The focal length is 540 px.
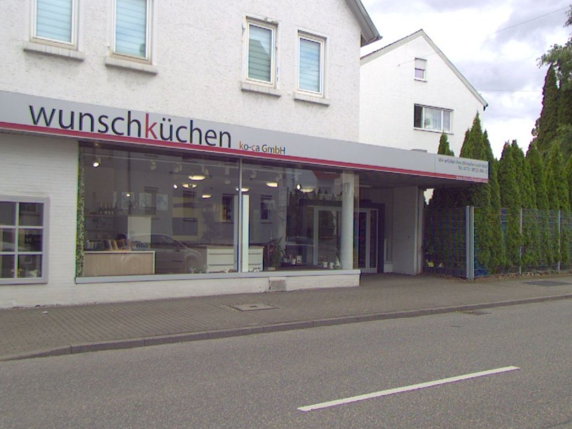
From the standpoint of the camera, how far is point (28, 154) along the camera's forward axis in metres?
9.44

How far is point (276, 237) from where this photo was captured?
16.3m

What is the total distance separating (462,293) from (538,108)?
18853 millimetres

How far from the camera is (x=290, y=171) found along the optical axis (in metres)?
14.4

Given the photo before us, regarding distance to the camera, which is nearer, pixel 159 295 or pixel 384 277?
pixel 159 295

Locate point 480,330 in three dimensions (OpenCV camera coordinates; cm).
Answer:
(300, 174, 854)

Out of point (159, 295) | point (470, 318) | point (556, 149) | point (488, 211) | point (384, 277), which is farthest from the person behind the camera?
point (556, 149)

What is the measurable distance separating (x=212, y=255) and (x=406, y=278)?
543cm

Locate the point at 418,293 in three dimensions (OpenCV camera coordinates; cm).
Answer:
(301, 173, 1247)

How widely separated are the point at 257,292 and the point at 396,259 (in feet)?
27.6

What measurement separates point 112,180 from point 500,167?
482 inches

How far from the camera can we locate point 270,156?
1226 cm

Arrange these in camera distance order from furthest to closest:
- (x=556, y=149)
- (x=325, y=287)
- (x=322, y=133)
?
1. (x=556, y=149)
2. (x=322, y=133)
3. (x=325, y=287)

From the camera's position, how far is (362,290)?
1263 centimetres

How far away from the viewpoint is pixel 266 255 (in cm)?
1623

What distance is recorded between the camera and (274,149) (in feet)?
39.0

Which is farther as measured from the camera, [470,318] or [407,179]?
[407,179]

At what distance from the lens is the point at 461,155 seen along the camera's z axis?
50.9 ft

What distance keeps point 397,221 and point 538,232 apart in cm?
478

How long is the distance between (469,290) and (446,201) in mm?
4904

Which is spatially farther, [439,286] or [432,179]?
[432,179]

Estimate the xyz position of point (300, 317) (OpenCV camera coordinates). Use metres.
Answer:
(0.23, 1.68, 9.24)

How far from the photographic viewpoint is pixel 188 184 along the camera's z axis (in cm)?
2205
